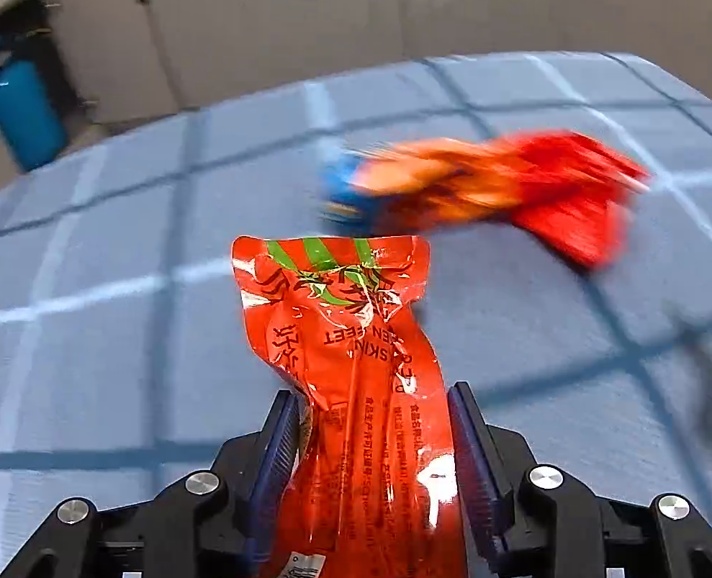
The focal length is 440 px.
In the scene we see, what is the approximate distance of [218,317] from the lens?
21.2 cm

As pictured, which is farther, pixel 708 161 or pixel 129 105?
pixel 129 105

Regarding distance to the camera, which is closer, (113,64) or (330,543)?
(330,543)

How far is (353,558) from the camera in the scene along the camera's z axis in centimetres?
8.4

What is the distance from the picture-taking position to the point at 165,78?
1.303 m

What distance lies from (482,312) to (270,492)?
138 mm

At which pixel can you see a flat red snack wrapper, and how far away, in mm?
(366,463), 99 mm

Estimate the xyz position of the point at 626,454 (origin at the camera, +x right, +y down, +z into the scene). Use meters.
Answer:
(0.104, 0.064, 0.140)

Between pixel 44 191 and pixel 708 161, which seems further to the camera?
pixel 44 191

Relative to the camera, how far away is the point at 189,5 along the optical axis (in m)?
1.080

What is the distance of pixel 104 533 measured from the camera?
63 millimetres

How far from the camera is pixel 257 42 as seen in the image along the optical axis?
1149mm

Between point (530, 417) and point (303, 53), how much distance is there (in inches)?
49.33

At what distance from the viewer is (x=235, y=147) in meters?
0.314

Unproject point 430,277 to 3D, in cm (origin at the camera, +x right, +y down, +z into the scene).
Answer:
(3.5, -0.5, 20.9)

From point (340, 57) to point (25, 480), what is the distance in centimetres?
123.9

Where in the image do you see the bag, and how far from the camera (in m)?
[489, 189], 0.214 m

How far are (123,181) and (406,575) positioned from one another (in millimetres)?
341

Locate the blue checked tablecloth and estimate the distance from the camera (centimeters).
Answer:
(50, 391), 19.4 centimeters

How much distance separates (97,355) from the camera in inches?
8.10
